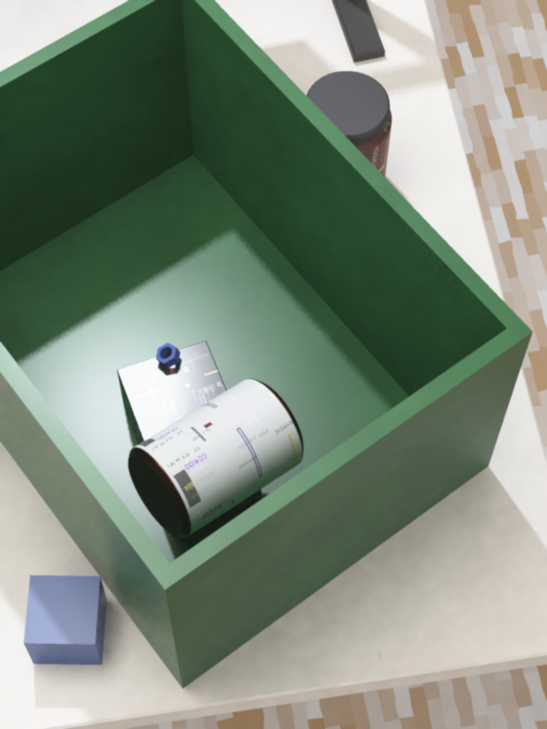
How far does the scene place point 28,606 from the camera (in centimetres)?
106.5

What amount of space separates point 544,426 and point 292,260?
86.8 centimetres

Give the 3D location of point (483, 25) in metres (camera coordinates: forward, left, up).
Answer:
(2.357, -0.337, 0.544)

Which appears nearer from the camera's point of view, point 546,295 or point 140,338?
point 140,338

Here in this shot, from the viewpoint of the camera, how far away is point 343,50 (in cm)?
137.4

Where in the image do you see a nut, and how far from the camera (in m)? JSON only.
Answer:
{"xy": [163, 353], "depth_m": 1.141}

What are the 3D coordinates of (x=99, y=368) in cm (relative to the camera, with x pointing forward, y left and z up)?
(121.1, 14.4, -0.3)

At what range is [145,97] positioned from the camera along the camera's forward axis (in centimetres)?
120.1

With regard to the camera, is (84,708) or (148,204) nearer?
(84,708)

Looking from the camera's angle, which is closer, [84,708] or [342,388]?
[84,708]

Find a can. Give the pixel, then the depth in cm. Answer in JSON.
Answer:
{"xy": [216, 457], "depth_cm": 102.5}

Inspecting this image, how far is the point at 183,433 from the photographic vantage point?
1.03 metres

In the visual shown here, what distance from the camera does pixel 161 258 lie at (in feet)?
4.14

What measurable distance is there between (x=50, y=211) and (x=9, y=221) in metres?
0.04

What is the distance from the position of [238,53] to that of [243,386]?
0.25m

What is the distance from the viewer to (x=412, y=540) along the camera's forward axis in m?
1.15

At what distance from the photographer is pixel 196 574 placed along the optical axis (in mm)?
910

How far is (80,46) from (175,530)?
36.8 cm

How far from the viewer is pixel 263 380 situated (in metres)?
1.21
